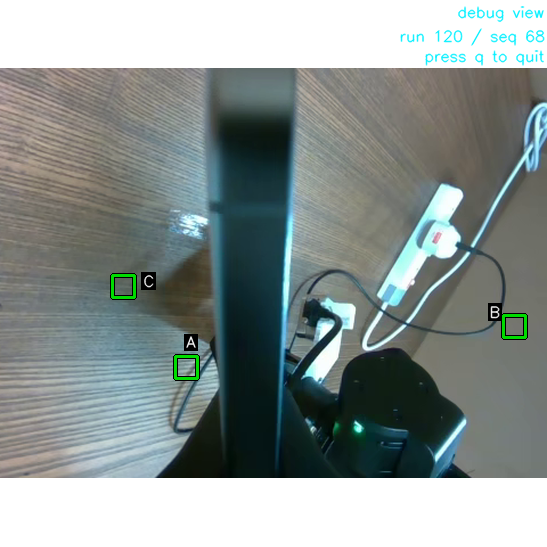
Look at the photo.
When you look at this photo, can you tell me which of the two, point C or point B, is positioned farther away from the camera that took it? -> point B
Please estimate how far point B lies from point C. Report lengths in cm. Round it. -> 86
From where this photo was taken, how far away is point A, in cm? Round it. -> 37
